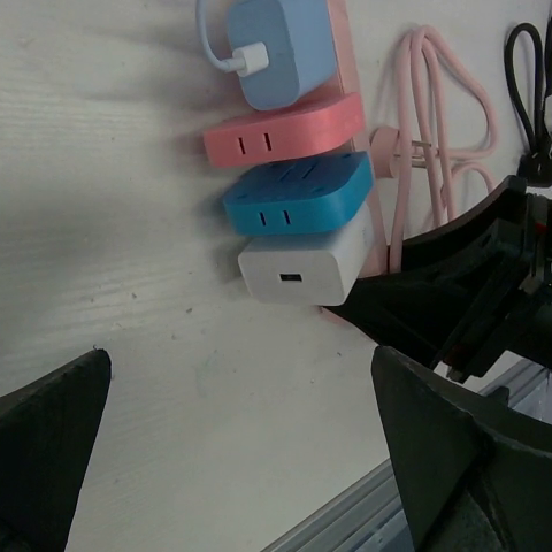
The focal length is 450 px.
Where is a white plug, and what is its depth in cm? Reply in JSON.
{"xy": [305, 259], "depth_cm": 20.9}
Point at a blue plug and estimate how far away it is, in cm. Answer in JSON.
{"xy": [299, 196], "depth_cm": 19.7}
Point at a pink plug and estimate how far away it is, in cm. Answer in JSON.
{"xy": [282, 132], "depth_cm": 18.5}
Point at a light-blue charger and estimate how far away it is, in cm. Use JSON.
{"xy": [282, 46], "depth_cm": 17.8}
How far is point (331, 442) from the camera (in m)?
0.345
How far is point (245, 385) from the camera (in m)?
0.271
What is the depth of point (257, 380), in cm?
27.7
